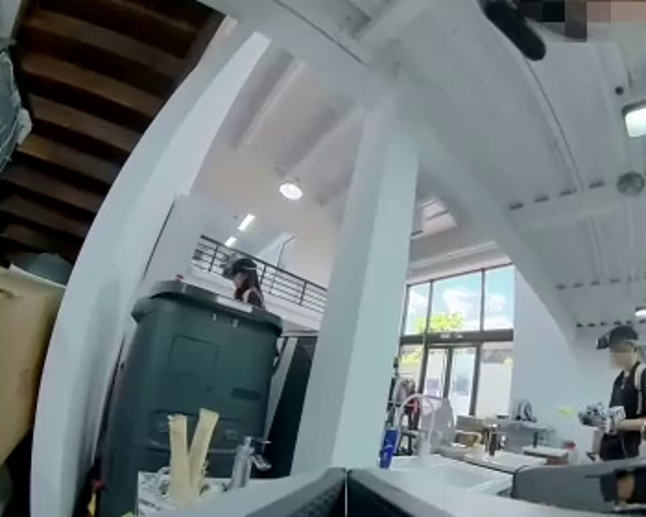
The real-world distance between point (314,373) and point (299,277) is approximately 17.9 feet.
The real-world distance between point (275,113) and point (364,373) is approximately 19.3 feet.
The real-world distance between point (253,152) and point (490,120) is approximately 18.6 feet.
In this image, the depth of point (299,277) is roughly 21.0 feet.
By my estimate, point (364,373) is 2.8 feet from the camera.
